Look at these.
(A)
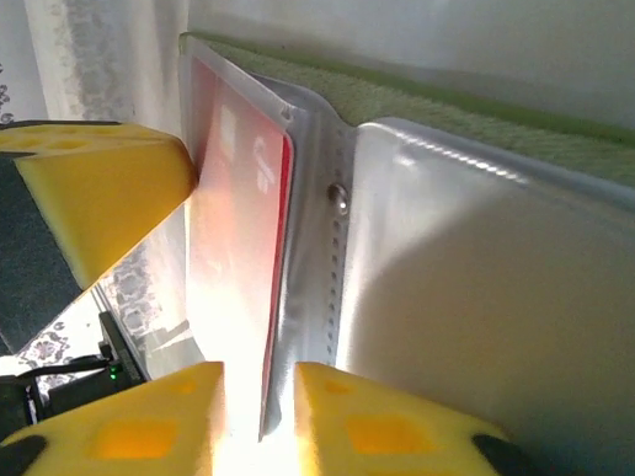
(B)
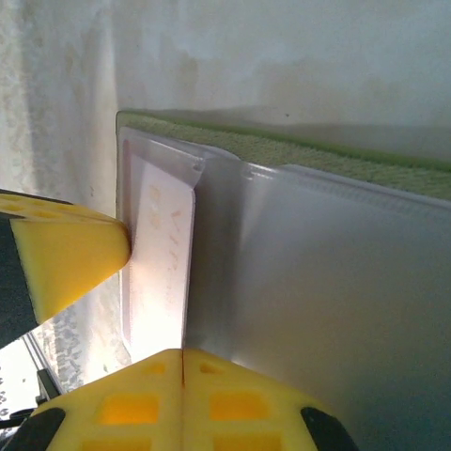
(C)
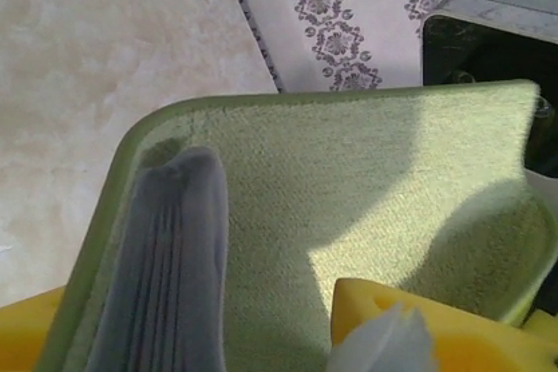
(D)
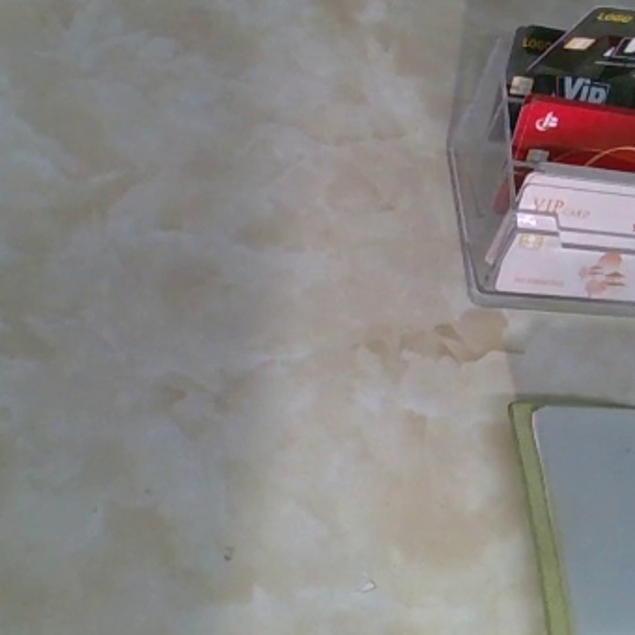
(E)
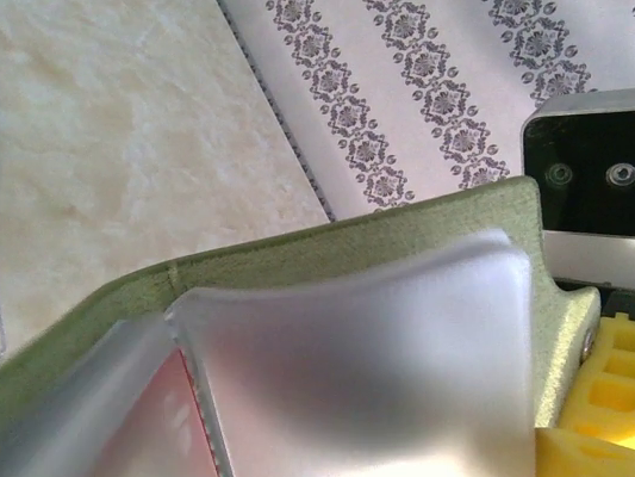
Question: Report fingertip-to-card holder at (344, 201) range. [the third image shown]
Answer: 3.4 cm.

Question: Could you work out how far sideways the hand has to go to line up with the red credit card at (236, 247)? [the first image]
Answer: Left by 0.7 cm.

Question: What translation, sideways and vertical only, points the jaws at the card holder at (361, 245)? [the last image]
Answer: Right by 0.3 cm; up by 4.3 cm.

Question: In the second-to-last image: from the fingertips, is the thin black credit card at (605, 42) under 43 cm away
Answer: Yes.

